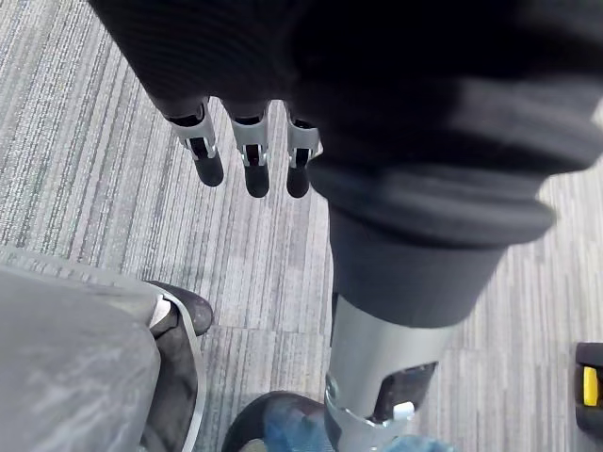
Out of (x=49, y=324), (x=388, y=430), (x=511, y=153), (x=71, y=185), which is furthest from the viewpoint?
(x=71, y=185)

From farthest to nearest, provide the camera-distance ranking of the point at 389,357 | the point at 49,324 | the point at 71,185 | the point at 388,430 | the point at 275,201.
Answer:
the point at 275,201, the point at 71,185, the point at 49,324, the point at 388,430, the point at 389,357

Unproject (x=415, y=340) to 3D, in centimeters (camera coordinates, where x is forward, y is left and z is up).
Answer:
(7.9, -3.0, -2.9)

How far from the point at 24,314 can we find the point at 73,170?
0.313 metres

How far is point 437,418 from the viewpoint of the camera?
61.2 centimetres

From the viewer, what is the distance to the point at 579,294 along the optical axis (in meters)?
1.053

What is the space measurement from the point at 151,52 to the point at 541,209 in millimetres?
98

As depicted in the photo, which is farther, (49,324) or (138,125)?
(138,125)

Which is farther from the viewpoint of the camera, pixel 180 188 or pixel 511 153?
pixel 180 188

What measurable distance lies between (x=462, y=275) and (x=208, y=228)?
16.67 inches

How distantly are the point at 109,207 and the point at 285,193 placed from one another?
0.870 ft

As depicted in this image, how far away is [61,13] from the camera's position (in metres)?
0.394

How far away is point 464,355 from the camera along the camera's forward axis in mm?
681

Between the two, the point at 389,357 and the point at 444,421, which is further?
the point at 444,421

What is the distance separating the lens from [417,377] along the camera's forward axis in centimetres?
8.8

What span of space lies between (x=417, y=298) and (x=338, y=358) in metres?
0.036

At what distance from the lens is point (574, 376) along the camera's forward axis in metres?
0.953

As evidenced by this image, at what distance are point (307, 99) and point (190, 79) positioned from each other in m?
0.034

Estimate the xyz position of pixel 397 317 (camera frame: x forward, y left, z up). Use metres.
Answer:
(0.075, -0.024, -0.022)

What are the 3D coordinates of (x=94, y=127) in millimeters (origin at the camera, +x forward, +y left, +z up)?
(394, 294, 150)

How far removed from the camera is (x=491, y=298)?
765 mm

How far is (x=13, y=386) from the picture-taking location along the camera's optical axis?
0.368 ft

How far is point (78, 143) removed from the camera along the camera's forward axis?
15.11 inches
